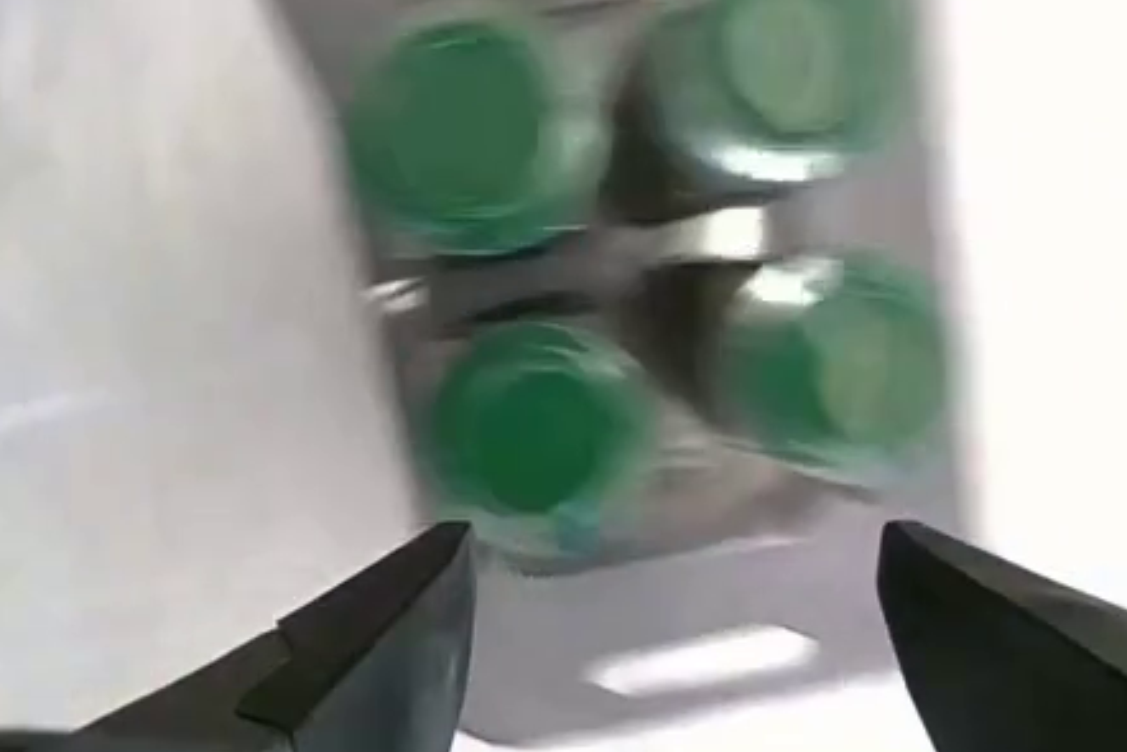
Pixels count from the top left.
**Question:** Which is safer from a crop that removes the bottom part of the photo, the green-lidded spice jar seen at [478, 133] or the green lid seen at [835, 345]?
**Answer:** The green-lidded spice jar.

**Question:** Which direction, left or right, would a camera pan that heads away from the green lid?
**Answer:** Left.

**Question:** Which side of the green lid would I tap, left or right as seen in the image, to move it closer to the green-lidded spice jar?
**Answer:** Right.

